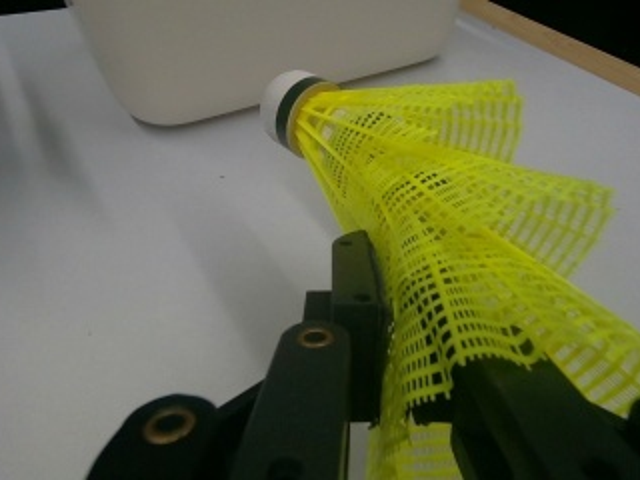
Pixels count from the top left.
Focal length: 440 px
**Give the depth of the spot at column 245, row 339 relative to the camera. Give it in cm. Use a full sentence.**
The spot at column 245, row 339 has a depth from the camera of 16.7 centimeters.

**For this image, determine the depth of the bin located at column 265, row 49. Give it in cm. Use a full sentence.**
Measured from the camera, the bin located at column 265, row 49 is 24.6 centimeters away.

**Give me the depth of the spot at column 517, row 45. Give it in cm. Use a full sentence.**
The depth of the spot at column 517, row 45 is 35.5 centimeters.

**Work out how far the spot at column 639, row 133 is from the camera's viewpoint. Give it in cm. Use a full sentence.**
Measured from the camera, the spot at column 639, row 133 is 26.7 centimeters away.

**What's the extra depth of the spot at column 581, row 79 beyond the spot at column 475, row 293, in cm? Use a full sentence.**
In this image, the spot at column 581, row 79 is behind the spot at column 475, row 293 by roughly 24.5 centimeters.

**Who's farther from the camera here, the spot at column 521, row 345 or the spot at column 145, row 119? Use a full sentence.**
Comparing the spot at column 521, row 345 with the spot at column 145, row 119, the object at greater depth is the spot at column 145, row 119.

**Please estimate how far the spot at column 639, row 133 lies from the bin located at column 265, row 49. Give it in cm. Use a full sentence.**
The segment joining the spot at column 639, row 133 and the bin located at column 265, row 49 has a length of 24.1 centimeters.

